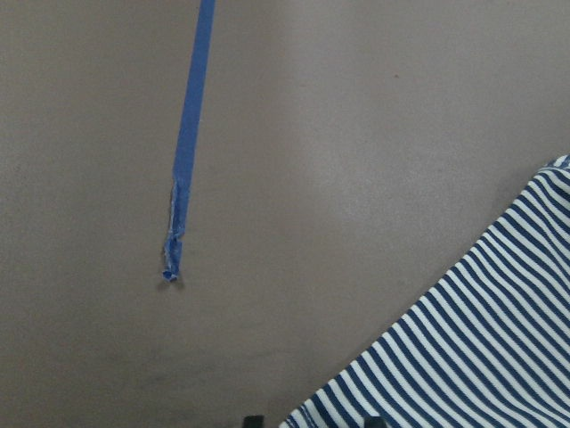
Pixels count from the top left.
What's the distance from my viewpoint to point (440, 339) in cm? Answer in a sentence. Seen from the camera, point (440, 339) lies at a depth of 18.0 cm.
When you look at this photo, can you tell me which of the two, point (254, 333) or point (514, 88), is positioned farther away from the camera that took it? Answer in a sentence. Comparing point (514, 88) and point (254, 333), the more distant object is point (514, 88).
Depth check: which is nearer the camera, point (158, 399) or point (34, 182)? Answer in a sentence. Between point (158, 399) and point (34, 182), the lens is nearest to point (158, 399).
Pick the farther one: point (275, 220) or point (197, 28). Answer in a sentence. Between point (197, 28) and point (275, 220), the one that lies farther from the camera is point (197, 28).
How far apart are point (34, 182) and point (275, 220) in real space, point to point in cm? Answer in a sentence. In the real scene, point (34, 182) and point (275, 220) are separated by 12.1 cm, point to point.
